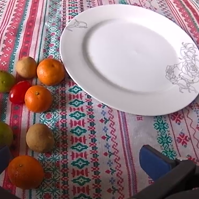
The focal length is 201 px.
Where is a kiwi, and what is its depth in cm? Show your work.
Location: (40, 137)
Edges: (40, 123), (40, 153)
Apparent span = 153 − 123 = 30 px
Real span ≈ 2.9 cm
Depth = focal length × real span / apparent span = 201 × 2.9 / 30 = 19.4 cm
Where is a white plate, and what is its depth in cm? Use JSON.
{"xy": [131, 58], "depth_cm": 25.9}
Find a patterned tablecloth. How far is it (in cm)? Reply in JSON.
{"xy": [104, 147], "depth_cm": 20.0}
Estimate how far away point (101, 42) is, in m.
0.273
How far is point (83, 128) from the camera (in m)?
0.211
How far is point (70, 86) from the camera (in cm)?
24.2
